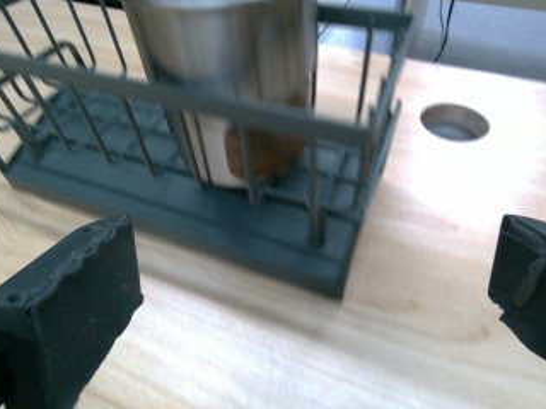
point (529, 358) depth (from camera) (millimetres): 160
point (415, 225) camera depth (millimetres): 212
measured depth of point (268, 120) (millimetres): 124
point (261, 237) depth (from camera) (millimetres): 193
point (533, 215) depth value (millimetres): 211
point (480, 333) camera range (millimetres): 169
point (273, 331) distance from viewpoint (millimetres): 176
